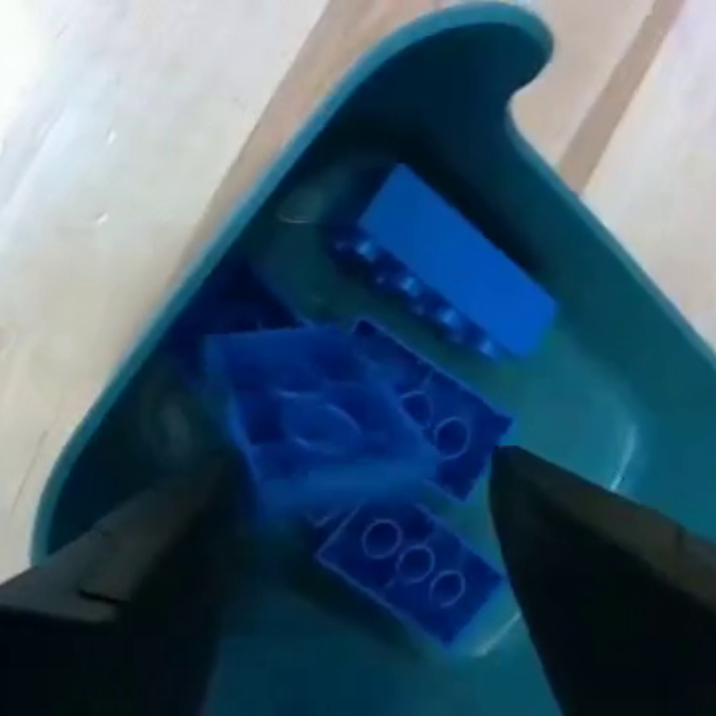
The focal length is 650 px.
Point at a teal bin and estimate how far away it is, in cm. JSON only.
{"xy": [635, 410], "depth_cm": 22.8}
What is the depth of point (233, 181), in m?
0.18
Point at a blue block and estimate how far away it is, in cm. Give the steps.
Position in the image: (392, 549)
Opposite edges: (384, 605), (441, 523)
Size in pixels = sqrt((441 - 384)^2 + (605 - 523)^2) = 100 px
True size ≈ 3.1 cm
Distance = focal length * true size / size in pixels = 650 * 3.1 / 100 = 20.1 cm
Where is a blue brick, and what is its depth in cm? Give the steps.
Position in the image: (414, 245)
Opposite edges: (415, 314), (483, 236)
Size in pixels = sqrt((483 - 415)^2 + (314 - 236)^2) = 103 px
True size ≈ 2.7 cm
Distance = focal length * true size / size in pixels = 650 * 2.7 / 103 = 17.0 cm
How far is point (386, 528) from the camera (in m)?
0.19
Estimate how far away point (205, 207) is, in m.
0.18
